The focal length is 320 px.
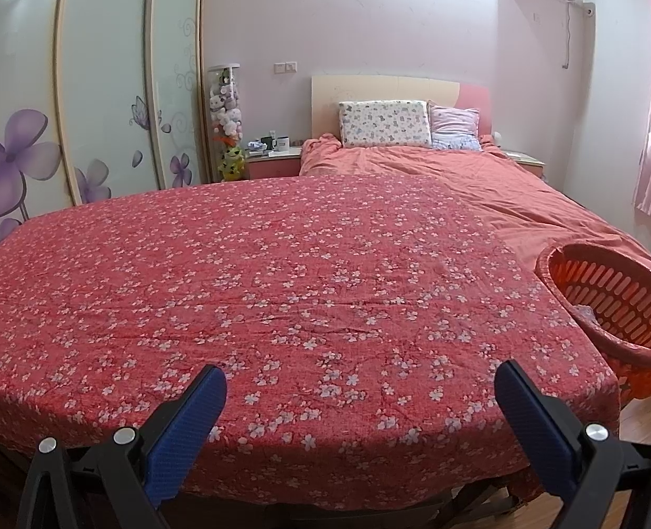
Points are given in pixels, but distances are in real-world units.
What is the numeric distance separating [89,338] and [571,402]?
0.441 meters

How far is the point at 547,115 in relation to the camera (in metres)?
2.288

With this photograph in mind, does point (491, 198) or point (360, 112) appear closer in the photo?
point (491, 198)

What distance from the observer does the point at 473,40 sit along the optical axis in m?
2.007

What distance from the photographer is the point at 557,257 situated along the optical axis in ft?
1.307

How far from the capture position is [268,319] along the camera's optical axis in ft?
0.939

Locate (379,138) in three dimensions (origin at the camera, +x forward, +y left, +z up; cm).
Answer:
(215.3, -36.4, 89.4)

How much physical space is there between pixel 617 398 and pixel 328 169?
1.651 m

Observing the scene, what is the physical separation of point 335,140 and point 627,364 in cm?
220.7

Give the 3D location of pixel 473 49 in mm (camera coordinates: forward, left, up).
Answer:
(2050, -1161, 1815)

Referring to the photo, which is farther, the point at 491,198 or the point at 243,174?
the point at 243,174

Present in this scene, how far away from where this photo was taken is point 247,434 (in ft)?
0.611

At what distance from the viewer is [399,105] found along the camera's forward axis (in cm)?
214.2

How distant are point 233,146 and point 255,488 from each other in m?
2.443

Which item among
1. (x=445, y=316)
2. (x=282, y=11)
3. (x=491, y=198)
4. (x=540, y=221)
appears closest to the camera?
(x=445, y=316)

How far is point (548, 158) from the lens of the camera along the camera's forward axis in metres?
2.496

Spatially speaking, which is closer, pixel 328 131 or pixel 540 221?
pixel 540 221

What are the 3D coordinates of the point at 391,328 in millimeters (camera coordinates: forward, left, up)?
(268, -56, -55)

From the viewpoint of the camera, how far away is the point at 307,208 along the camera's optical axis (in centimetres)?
51.0

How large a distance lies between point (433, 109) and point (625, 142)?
1.756 m

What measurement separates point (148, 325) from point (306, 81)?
244.9 cm

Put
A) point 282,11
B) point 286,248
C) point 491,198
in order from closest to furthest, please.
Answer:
1. point 286,248
2. point 491,198
3. point 282,11

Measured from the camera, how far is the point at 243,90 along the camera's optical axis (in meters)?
2.243
